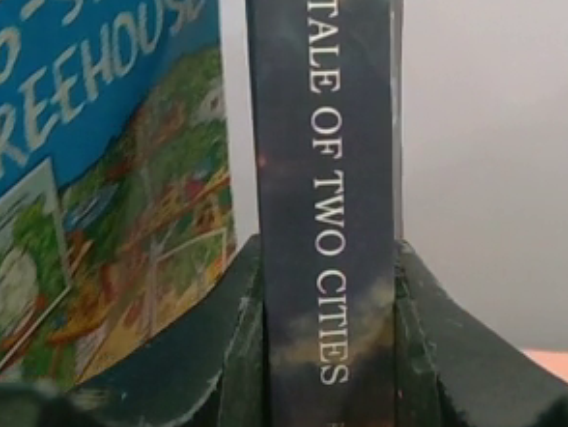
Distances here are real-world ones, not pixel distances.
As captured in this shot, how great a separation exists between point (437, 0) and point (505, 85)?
0.234 feet

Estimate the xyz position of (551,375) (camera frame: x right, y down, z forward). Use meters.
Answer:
(0.030, 0.018, 0.084)

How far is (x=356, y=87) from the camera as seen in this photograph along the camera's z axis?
0.350 feet

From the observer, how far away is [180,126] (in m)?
0.24

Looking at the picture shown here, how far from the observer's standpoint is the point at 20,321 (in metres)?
0.17

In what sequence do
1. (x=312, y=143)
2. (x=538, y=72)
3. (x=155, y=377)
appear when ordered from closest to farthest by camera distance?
(x=155, y=377), (x=312, y=143), (x=538, y=72)

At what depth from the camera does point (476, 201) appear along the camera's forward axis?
0.49 m

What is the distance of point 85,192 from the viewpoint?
7.52 inches

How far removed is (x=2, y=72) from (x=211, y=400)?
0.10 meters

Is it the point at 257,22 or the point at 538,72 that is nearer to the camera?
the point at 257,22

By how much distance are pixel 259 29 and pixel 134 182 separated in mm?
118

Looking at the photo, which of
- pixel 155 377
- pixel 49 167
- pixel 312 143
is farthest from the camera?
pixel 49 167

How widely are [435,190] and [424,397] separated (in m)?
0.42

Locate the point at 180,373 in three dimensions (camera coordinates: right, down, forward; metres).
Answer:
(-0.011, 0.018, 0.087)

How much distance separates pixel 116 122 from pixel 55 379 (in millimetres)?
66

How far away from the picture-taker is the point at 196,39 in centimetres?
23.7

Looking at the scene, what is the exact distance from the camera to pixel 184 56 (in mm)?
231

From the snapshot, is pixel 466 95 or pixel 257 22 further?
pixel 466 95

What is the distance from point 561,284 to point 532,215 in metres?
0.07

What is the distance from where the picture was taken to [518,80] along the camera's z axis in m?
0.45

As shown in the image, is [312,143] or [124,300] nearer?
[312,143]

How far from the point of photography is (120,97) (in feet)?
0.65

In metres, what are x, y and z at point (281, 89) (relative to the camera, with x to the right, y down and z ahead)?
(0.000, -0.018, 0.107)
